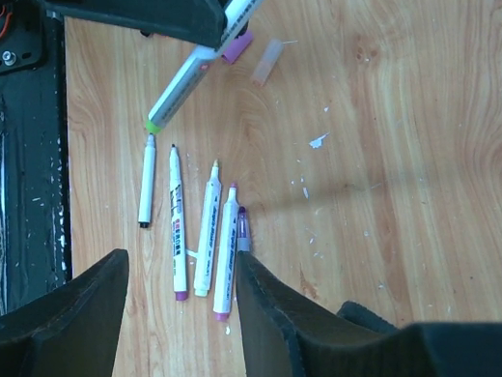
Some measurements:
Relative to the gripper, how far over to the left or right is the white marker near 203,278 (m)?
0.011 meters to the right or so.
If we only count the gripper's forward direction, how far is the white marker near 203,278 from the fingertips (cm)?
Still 7.2 centimeters.
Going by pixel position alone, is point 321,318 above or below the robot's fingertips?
Point 321,318 appears below the robot's fingertips in the frame.
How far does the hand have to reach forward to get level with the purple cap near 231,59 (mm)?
Roughly 230 millimeters ahead of the tips.
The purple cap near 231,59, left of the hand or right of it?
Going by the photo, right.
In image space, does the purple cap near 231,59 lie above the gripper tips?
Yes.
